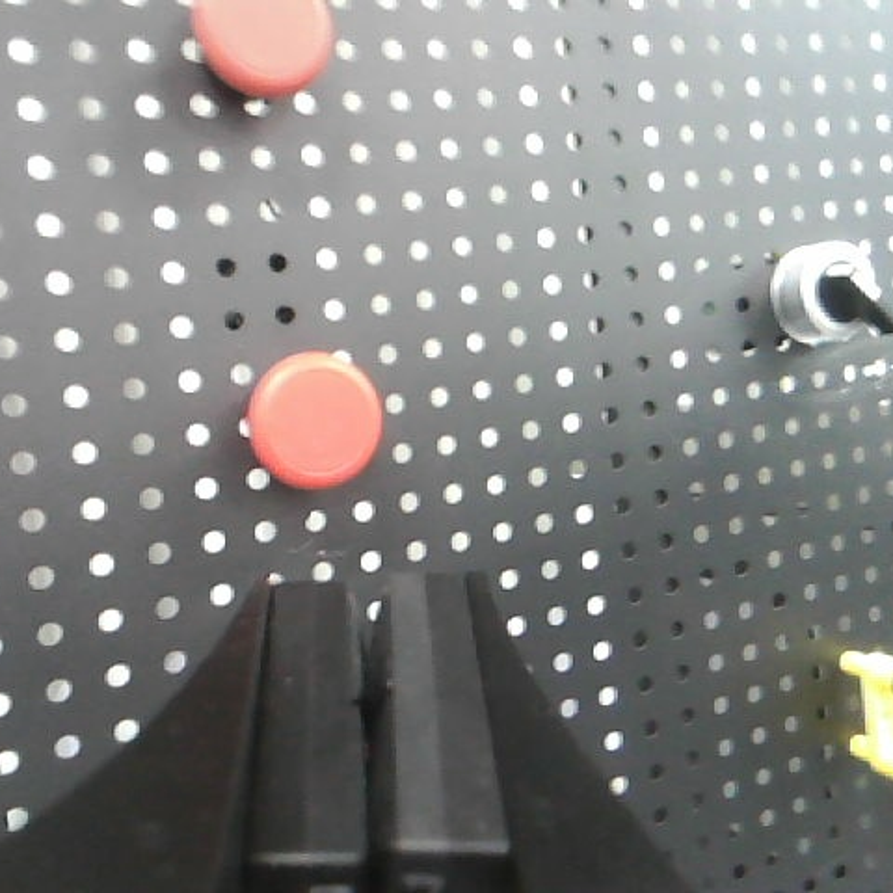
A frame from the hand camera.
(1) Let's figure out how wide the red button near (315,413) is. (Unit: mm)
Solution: 38mm
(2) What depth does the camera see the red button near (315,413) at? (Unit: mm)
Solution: 257mm
